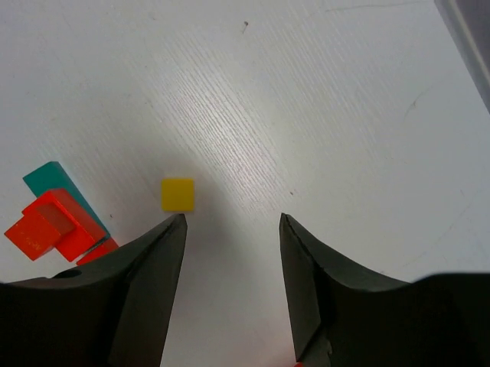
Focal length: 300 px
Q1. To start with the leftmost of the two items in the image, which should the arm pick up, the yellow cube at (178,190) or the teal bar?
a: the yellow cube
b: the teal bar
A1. b

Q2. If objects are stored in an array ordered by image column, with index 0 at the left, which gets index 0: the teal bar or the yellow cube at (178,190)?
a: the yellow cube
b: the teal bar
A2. b

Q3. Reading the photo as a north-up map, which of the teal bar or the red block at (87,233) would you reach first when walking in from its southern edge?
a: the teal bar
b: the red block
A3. b

